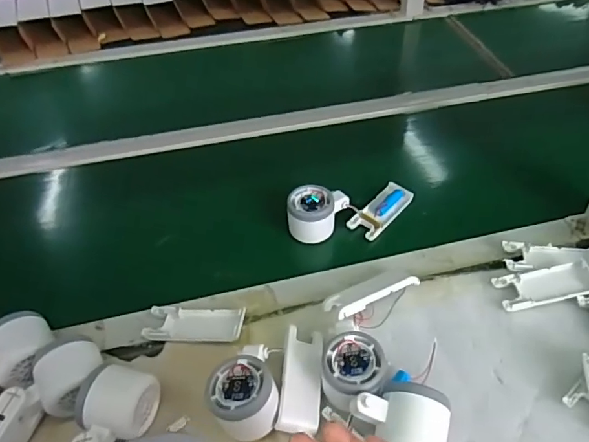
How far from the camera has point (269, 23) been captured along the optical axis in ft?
3.408

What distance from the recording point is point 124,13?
1.011m

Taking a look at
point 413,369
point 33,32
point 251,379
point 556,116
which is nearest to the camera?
point 251,379

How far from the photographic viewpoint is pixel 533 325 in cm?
50.6

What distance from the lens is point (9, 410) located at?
44.1cm

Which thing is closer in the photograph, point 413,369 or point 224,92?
point 413,369

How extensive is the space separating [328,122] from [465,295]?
1.323 feet

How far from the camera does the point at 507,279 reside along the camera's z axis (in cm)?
53.5

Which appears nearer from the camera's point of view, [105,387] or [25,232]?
[105,387]

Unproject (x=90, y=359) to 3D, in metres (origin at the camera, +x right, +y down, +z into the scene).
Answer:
(-0.195, 0.133, 0.482)

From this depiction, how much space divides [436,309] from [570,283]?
14.8 cm

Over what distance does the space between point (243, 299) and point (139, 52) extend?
651 millimetres

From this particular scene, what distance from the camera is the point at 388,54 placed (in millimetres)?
1051

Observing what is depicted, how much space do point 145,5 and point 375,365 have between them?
35.12 inches

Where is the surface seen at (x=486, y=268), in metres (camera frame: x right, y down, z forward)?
(0.222, 0.054, 0.557)

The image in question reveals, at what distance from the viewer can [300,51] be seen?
1.007 m

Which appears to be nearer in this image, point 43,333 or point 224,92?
point 43,333

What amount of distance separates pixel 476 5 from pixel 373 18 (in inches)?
9.13

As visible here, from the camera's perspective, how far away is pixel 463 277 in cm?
54.8

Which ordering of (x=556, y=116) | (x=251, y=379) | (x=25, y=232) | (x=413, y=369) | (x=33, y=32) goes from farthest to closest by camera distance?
(x=25, y=232) → (x=33, y=32) → (x=556, y=116) → (x=413, y=369) → (x=251, y=379)

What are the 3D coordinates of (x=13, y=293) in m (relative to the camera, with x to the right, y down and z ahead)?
(-0.707, 0.183, 1.270)

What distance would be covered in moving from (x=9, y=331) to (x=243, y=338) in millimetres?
225

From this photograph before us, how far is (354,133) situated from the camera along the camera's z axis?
810 mm
